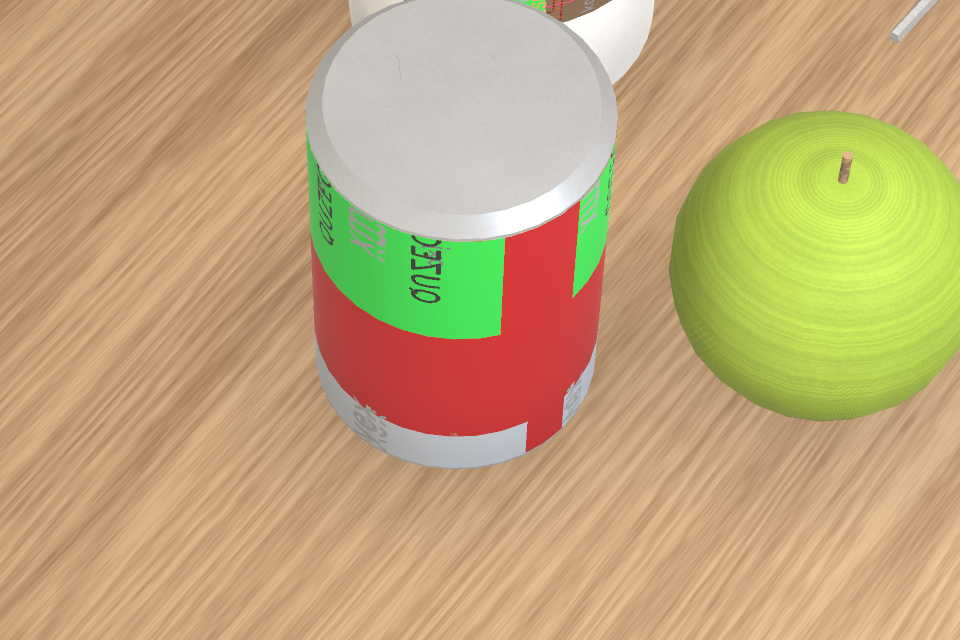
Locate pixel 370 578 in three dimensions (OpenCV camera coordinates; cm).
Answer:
(-2.8, 6.5, 76.6)

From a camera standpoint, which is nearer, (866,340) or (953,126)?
(866,340)

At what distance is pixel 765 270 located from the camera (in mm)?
743

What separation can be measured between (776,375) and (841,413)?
0.023m

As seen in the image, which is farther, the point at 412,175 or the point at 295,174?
the point at 295,174

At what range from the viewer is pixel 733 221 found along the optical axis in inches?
29.54

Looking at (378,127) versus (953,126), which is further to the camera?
(953,126)

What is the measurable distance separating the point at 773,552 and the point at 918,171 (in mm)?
104

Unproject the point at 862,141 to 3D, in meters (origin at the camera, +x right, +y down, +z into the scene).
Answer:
(0.096, -0.045, 0.757)

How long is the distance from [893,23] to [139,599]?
11.03 inches

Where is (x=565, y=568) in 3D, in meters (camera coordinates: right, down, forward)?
(0.022, 0.063, 0.769)

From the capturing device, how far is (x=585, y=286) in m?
0.741

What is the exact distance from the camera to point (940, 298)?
2.455ft

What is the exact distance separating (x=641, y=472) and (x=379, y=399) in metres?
0.074

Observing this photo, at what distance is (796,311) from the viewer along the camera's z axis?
0.742m

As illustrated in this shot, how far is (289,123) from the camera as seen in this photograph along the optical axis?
2.778ft

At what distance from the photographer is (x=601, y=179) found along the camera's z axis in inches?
27.95

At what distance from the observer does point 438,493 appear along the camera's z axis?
0.780 metres

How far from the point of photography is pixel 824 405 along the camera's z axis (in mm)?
759

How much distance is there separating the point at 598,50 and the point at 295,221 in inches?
3.79
